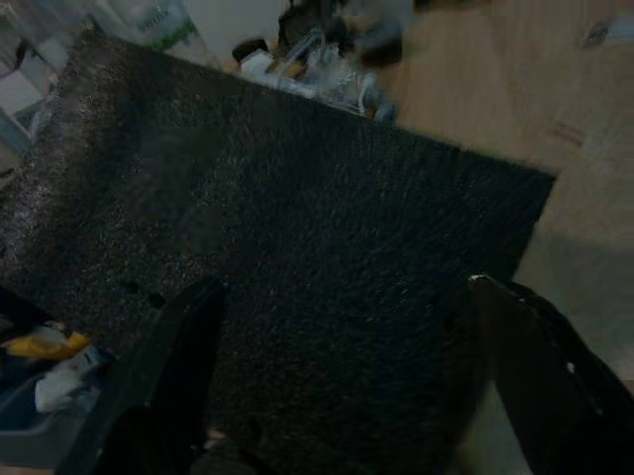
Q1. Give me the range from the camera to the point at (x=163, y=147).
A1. 172 mm

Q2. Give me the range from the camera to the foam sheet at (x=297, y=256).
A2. 142 mm

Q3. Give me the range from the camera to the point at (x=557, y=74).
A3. 258 mm

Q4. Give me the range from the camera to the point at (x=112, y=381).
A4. 67 mm

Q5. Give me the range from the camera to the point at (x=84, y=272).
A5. 168 mm

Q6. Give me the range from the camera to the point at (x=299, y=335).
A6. 133 mm

